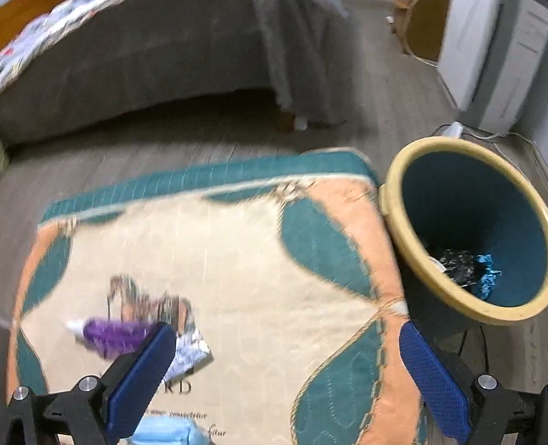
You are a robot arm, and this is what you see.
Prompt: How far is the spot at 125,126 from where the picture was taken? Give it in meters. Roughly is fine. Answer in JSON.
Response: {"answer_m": 0.90}

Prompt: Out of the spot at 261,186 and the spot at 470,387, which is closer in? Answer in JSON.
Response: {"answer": "spot at 470,387"}

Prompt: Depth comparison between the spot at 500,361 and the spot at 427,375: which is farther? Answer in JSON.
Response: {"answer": "spot at 500,361"}

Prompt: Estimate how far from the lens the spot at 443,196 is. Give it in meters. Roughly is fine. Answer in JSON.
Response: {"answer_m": 0.38}

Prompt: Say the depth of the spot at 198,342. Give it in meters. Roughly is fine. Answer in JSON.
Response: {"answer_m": 0.23}

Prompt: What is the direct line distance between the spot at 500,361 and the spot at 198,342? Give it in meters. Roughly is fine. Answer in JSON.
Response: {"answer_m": 0.54}

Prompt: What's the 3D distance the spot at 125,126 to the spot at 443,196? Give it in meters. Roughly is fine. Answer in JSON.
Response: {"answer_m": 1.02}

